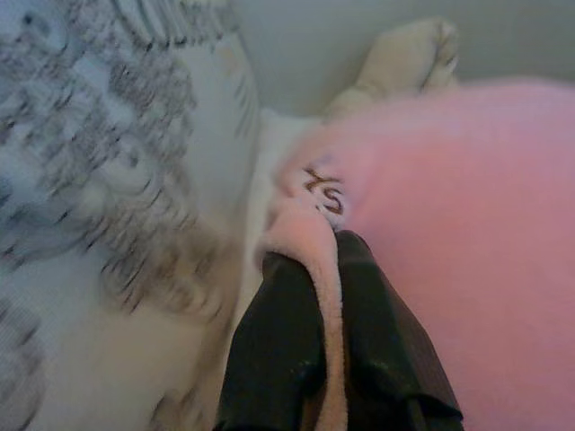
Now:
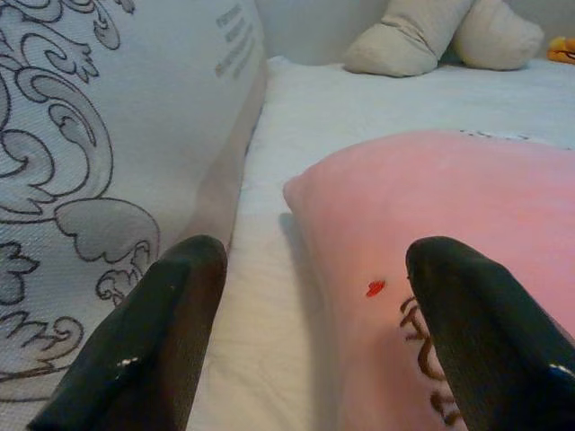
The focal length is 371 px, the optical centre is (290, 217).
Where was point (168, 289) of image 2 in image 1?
on the gripper
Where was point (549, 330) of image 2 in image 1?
on the gripper
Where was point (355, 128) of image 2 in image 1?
hidden
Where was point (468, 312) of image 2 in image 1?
on the gripper
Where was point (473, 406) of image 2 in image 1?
on the gripper
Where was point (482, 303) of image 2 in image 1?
on the gripper
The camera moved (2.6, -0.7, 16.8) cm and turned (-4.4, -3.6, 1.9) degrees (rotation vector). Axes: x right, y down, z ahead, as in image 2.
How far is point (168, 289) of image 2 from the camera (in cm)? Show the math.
Same point in image 1: it moves with the camera, so can't triangulate
Depth by eye: about 7.0 cm
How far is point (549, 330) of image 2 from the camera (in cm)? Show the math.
Same point in image 1: it moves with the camera, so can't triangulate
Depth by eye: about 6.1 cm
